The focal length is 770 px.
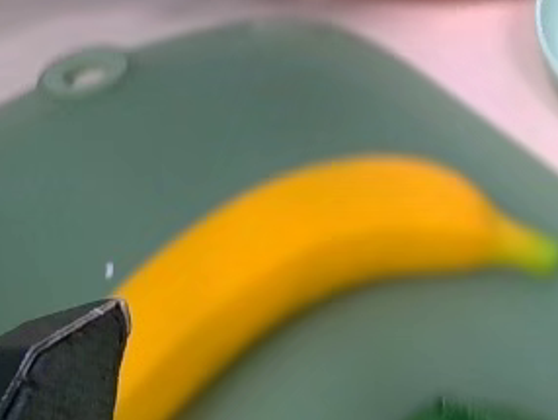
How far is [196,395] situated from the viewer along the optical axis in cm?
20.9

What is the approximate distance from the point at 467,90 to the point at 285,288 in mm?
130

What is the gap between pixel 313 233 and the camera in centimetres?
21.1

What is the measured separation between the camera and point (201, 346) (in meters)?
0.20

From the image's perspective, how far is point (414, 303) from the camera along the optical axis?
224 mm

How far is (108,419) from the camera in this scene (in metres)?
0.09

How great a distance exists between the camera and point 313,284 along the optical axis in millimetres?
209

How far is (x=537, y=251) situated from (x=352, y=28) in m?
0.15

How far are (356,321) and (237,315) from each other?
0.129ft

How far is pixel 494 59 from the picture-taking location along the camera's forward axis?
30.6 centimetres

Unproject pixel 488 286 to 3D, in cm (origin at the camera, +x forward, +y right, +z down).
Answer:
(22.5, 6.2, 2.3)

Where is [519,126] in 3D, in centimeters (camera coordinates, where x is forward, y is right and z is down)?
(27.6, 8.7, -3.0)

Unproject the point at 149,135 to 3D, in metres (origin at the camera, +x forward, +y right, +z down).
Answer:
(0.297, -0.049, -0.027)

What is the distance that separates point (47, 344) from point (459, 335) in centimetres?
15.6

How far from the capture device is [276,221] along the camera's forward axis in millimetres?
213

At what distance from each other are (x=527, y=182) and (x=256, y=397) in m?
0.12

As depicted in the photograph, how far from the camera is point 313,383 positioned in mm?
207

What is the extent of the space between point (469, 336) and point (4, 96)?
222mm
